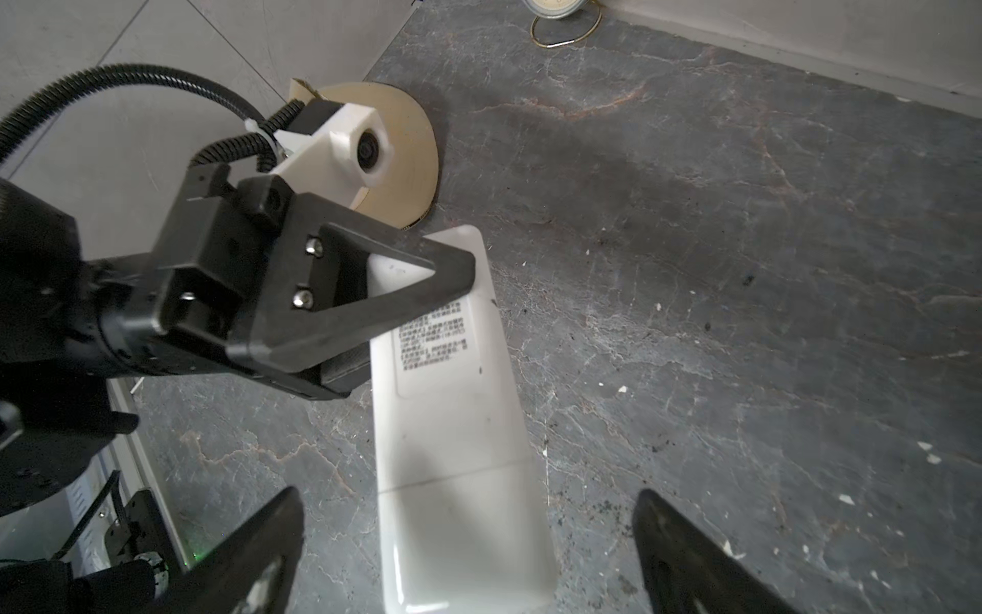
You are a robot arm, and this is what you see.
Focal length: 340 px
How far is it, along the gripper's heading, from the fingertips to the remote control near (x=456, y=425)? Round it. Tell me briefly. The approach-axis offset between the TCP and the remote control near (x=456, y=425) is 1 in.
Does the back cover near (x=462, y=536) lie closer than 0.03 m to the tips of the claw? Yes
